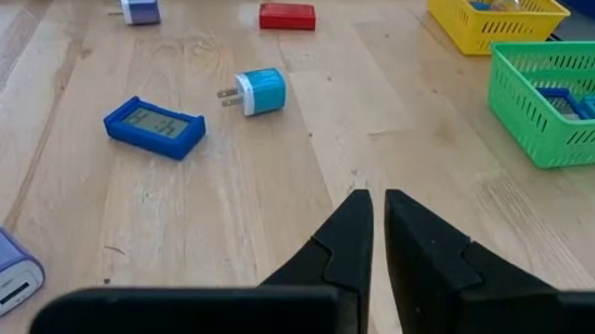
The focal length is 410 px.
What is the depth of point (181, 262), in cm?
22.7
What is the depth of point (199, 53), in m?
0.397
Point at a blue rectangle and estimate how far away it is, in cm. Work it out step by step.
Location: (164, 145)
Edges: (110, 114), (199, 140)
Apparent size = √((199 - 110)² + (140 - 114)²) = 93 px
True size ≈ 6.6 cm
Distance from the camera = focal length · true size / apparent size = 410 · 6.6 / 93 = 29.1 cm
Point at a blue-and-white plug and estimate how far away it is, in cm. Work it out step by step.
Location: (258, 90)
Edges: (222, 99), (285, 86)
Apparent size = √((285 - 222)² + (99 - 86)²) = 64 px
True size ≈ 5.2 cm
Distance from the camera = focal length · true size / apparent size = 410 · 5.2 / 64 = 33.3 cm
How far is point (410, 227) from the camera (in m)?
0.081
